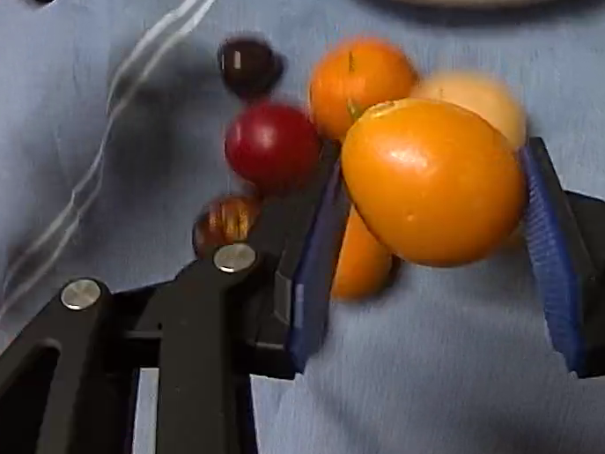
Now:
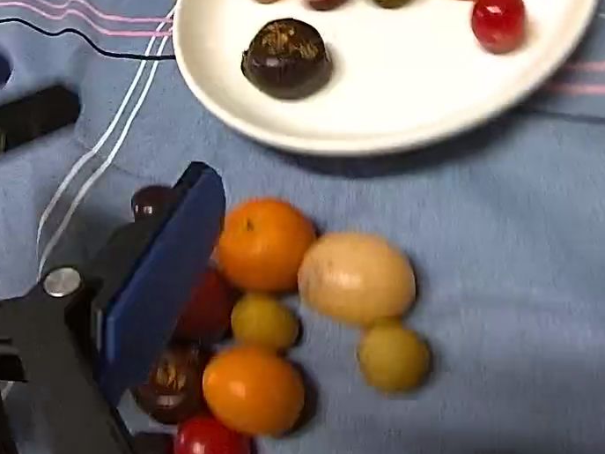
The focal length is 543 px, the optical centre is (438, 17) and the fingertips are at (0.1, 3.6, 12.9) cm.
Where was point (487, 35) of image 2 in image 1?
out of view
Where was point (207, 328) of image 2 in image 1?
[289, 172]
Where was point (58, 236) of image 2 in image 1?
[132, 93]
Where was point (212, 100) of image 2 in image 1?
out of view
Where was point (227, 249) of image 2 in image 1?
[324, 87]
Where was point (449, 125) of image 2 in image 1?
out of view
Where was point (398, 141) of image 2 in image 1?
out of view
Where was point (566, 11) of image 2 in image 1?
out of view
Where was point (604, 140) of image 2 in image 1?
out of view
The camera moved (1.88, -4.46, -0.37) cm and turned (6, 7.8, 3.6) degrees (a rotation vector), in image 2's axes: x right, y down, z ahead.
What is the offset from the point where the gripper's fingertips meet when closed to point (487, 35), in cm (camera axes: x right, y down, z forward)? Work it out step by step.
In image 1: out of view, so can't triangulate
Depth ~ 27.6 cm
Right of the camera = (x - centre x) * depth / focal length = (487 - 438) * 27.6 / 543 = 2.5 cm
Down from the camera = (y - centre y) * depth / focal length = (35 - 17) * 27.6 / 543 = 0.9 cm
From the fingertips = (right, down, depth) - fingertips = (2.5, 0.9, 27.6) - (0.1, 3.6, 12.9) = (2.4, -2.7, 14.7) cm
Between the fingers? no
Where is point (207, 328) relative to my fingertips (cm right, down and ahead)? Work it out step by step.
In image 1: (289, 172)
Lens distortion: too large to triangulate
Depth ~ 18.3 cm
Right of the camera ~ -9.6 cm
Down from the camera ~ 12.9 cm
From the fingertips = (right, down, depth) - fingertips = (-9.6, 12.9, 18.3) - (0.1, 3.6, 12.9) = (-9.7, 9.3, 5.4) cm
Between the fingers? no
